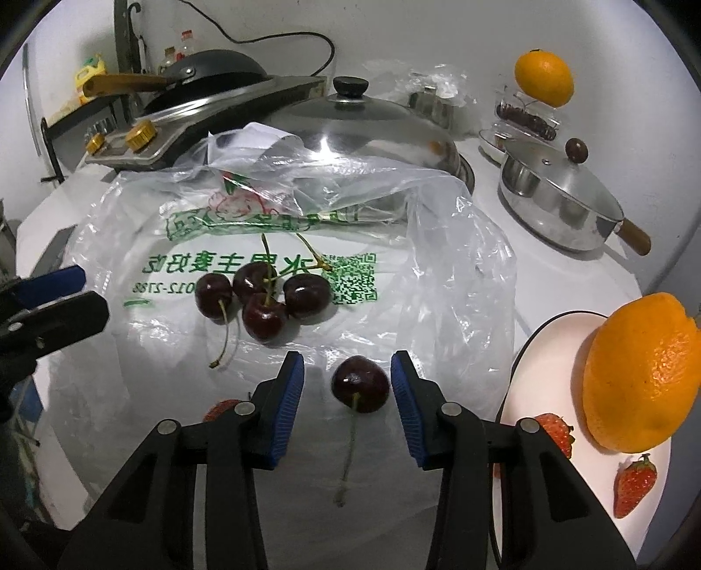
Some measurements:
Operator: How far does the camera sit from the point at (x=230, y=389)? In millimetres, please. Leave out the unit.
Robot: 130
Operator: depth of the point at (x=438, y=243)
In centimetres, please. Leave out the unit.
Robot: 14.0
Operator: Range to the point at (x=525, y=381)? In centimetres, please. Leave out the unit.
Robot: 12.0
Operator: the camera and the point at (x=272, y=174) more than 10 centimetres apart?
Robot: Yes
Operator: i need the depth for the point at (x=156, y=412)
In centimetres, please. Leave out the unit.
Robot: 11.4
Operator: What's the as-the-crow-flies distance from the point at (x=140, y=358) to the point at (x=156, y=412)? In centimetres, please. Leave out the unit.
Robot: 4.0
